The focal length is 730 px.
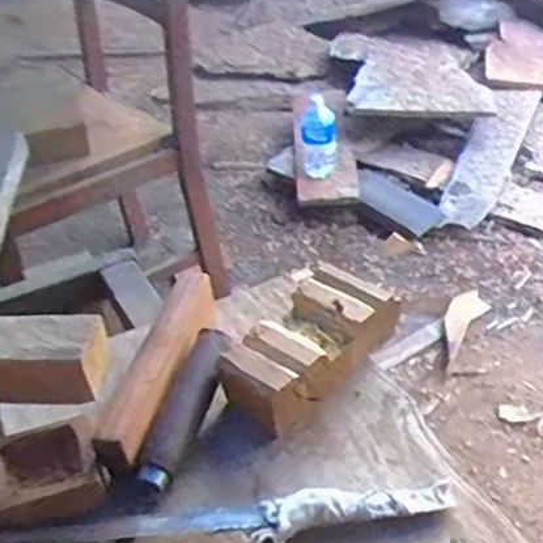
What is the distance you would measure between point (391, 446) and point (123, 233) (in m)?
1.649

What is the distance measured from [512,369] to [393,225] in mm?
557

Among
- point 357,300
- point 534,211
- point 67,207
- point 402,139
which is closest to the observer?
point 357,300

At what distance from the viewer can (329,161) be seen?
78.91 inches

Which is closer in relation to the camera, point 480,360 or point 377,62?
point 480,360

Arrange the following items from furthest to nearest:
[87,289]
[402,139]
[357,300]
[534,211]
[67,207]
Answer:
1. [402,139]
2. [534,211]
3. [67,207]
4. [87,289]
5. [357,300]

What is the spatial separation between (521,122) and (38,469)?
2.035 metres

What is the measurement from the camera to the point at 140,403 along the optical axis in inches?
20.39

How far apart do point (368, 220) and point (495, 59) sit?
2.789ft

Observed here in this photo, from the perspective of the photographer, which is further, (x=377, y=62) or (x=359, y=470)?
(x=377, y=62)

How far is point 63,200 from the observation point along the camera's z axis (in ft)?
4.432

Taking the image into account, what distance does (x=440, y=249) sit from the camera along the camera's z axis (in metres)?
1.839

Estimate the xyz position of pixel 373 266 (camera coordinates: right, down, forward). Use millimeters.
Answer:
(254, -13, 1810)

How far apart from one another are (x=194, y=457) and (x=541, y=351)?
118.6cm

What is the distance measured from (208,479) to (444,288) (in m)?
1.277

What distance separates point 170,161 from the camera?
1495mm

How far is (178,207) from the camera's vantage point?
2202 millimetres

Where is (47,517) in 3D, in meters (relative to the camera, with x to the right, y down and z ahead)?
(-0.145, 0.159, 0.479)

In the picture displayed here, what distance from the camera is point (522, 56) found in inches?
94.87

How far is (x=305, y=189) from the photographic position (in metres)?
1.956

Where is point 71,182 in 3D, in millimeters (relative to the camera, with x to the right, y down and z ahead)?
(-360, -160, 1311)

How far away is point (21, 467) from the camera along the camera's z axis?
51.2 cm
